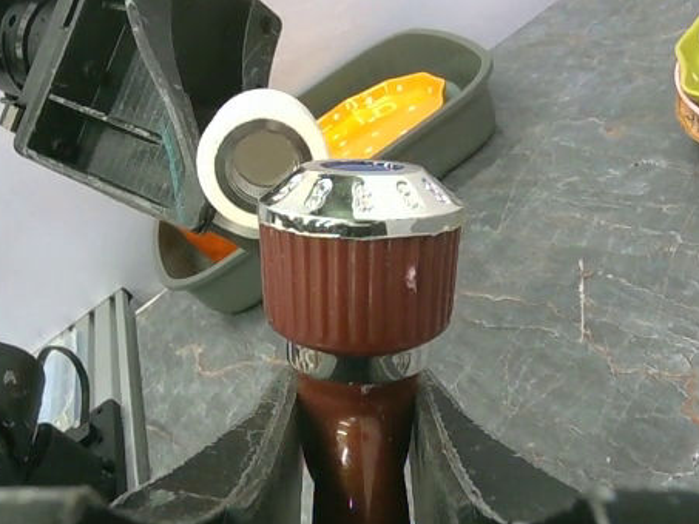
<question>what depth is the surface at (148, 105) at
Answer in inches.</question>
<answer>I'd say 8.5 in.</answer>
<question>Need to know if the surface at (645, 219) is further from the camera than the surface at (233, 373).</question>
<answer>nope</answer>
<question>Find the real distance, not the image one, between the surface at (266, 222) and the surface at (650, 461). Answer in inches.</question>
<answer>That's roughly 9.5 in.</answer>
<question>How much depth separates the surface at (266, 222) from the surface at (395, 76)? Answer in inches.</question>
<answer>The surface at (395, 76) is farther by 22.5 in.</answer>
<question>The surface at (148, 147) is how far from the surface at (233, 373)? Answer in inches.</question>
<answer>Estimated: 11.9 in.</answer>
<question>Give me the range from the camera to the surface at (650, 461). Answer in inches.</question>
<answer>Estimated at 10.5 in.</answer>
<question>Looking at this photo, what's the depth of the surface at (148, 147)? Answer in inches.</question>
<answer>Close to 8.3 in.</answer>
